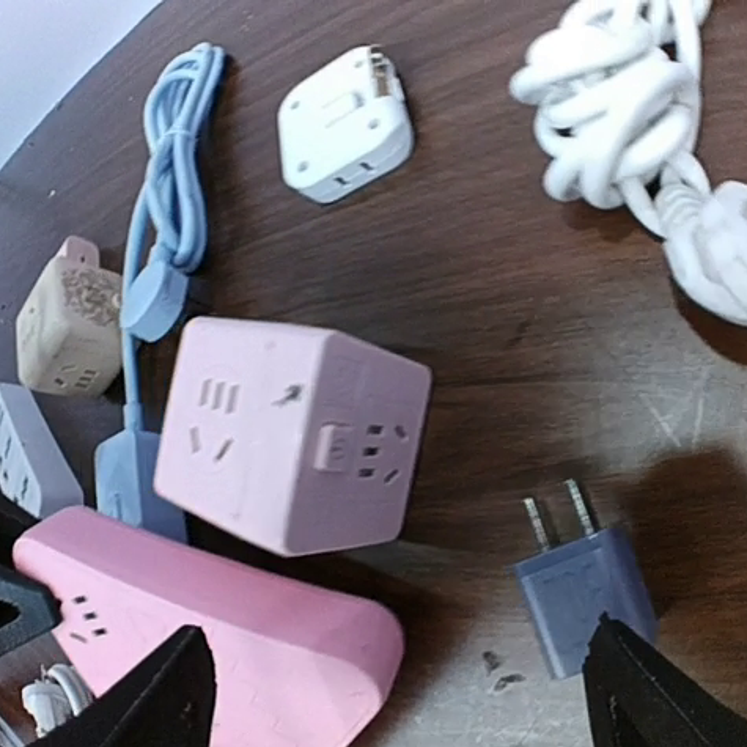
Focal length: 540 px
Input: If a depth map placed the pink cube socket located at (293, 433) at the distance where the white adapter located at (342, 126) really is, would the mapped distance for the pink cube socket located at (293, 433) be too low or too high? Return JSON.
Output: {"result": "too high"}
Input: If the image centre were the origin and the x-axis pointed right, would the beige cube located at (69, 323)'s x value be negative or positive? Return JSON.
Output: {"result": "negative"}
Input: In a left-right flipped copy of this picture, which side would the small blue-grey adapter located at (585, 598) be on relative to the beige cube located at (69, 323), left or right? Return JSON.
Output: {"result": "left"}
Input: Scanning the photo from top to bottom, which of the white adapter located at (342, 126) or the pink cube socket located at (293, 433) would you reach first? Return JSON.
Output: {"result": "the white adapter"}
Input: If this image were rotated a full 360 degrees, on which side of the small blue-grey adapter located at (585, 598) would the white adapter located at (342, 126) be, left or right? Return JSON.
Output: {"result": "left"}
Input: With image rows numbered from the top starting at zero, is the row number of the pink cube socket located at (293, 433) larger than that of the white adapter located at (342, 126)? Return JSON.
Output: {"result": "yes"}
